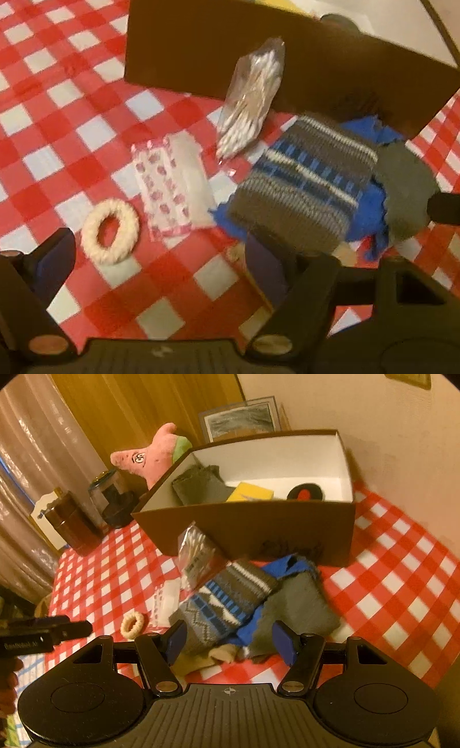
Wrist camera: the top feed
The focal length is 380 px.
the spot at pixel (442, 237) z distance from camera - 36.5 cm.
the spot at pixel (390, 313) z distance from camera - 7.3 cm.
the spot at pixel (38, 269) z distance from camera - 9.7 cm.
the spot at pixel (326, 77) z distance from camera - 33.8 cm.
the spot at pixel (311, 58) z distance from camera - 31.9 cm.
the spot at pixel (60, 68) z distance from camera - 33.6 cm.
